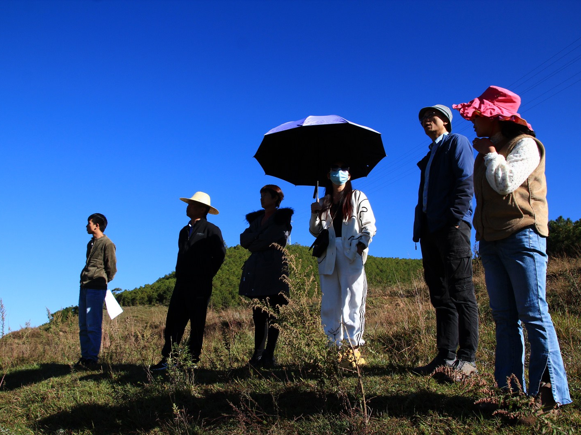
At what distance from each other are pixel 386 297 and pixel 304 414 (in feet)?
25.4

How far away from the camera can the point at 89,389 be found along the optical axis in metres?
4.91

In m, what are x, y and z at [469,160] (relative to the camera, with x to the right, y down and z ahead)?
(1.45, -0.46, 3.68)

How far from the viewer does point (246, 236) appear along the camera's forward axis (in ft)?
17.8

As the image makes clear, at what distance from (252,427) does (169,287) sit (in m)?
12.1

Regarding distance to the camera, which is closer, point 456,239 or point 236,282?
point 456,239

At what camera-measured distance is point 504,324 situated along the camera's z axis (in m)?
2.75

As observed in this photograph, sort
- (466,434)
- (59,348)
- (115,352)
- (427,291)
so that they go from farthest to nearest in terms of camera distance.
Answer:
(427,291)
(59,348)
(115,352)
(466,434)

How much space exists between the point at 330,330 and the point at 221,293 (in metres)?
10.2

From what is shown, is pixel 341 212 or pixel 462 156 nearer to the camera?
pixel 462 156

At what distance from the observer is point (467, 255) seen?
11.6 ft

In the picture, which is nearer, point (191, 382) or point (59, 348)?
point (191, 382)

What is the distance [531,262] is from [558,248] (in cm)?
1379

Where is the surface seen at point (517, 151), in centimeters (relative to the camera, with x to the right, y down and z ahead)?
(134, -39, 267)

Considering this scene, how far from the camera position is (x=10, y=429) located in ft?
12.9

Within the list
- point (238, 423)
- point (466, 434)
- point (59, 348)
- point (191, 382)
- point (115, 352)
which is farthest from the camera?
point (59, 348)

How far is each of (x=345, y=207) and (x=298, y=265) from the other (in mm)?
1146

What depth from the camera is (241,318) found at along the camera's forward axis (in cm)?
960

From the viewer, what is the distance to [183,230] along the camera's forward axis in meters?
5.92

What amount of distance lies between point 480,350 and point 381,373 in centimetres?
122

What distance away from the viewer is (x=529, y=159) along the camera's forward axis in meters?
2.62

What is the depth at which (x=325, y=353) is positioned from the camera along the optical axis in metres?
3.20

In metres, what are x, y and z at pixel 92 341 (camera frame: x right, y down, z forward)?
(-2.99, 1.87, 6.75)
